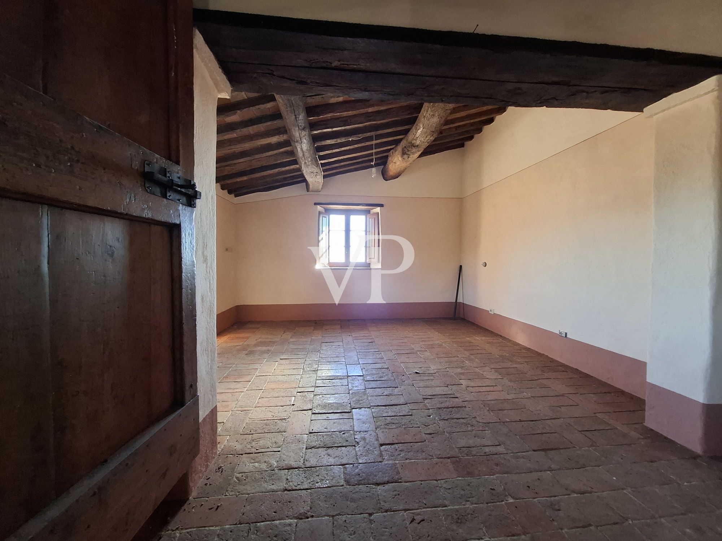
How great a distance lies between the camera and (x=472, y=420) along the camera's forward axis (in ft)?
6.63

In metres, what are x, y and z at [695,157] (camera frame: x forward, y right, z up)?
(1.66, 2.02, 0.68)

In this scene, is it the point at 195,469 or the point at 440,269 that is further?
the point at 440,269

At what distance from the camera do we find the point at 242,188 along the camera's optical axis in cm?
470

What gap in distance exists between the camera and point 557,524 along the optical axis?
48.5 inches

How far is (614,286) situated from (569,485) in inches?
77.7

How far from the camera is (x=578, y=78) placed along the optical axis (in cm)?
154

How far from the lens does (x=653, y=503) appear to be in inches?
52.6

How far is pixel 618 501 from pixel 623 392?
153 cm

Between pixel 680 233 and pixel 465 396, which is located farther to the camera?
pixel 465 396

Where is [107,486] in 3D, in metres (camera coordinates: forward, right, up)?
(0.77, -0.71, -0.60)

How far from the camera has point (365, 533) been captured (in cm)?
119

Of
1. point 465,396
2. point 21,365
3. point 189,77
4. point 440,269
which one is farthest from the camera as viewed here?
point 440,269

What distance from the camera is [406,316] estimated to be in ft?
18.0

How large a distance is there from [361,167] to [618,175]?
3682mm

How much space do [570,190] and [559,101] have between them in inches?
63.3

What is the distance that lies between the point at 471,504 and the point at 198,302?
1.68 m

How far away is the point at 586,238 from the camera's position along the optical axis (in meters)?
2.83

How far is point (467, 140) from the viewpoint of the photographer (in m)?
5.01

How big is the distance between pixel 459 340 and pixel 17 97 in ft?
14.1

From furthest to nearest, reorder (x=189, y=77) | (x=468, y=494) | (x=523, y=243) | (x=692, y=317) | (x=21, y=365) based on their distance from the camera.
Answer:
(x=523, y=243) > (x=692, y=317) > (x=468, y=494) > (x=189, y=77) > (x=21, y=365)

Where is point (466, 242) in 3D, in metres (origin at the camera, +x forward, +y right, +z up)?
(5.33, 2.06, 0.54)

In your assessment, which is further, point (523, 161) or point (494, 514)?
point (523, 161)
